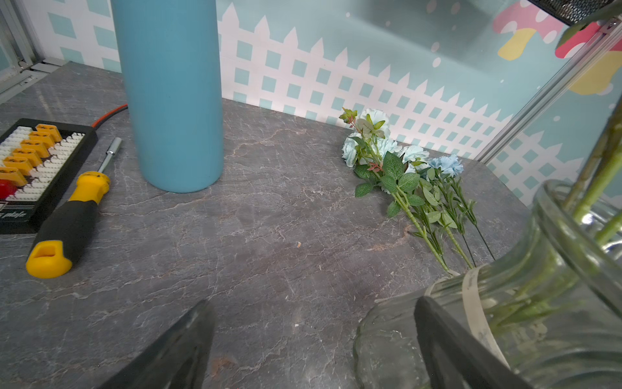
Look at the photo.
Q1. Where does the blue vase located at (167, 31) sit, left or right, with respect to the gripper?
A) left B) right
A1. A)

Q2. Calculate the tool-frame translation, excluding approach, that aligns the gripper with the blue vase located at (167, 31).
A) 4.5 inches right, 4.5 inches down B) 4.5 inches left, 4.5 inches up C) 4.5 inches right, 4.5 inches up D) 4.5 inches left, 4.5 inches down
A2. B)

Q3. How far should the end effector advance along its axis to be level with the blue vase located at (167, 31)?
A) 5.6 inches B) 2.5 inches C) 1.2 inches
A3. A)

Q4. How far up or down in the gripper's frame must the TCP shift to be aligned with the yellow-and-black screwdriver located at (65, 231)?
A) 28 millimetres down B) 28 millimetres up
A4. A)

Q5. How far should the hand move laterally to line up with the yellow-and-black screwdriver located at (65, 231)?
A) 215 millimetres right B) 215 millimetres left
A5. B)

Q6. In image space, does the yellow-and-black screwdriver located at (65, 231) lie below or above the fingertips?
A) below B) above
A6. B)

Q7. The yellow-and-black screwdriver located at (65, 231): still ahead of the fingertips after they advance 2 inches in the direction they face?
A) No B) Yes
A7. B)

